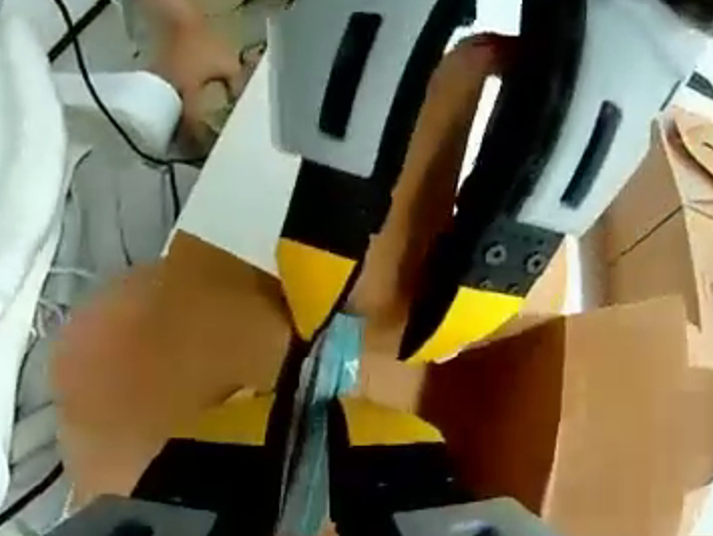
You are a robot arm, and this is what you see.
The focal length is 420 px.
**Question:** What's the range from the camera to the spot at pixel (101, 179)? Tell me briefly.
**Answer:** About 33.9 cm from the camera.

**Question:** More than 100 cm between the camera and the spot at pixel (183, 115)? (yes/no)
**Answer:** no

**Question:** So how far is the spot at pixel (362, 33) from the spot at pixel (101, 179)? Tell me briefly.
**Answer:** Around 36.7 cm.

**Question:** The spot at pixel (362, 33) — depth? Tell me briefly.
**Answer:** About 6.4 cm.

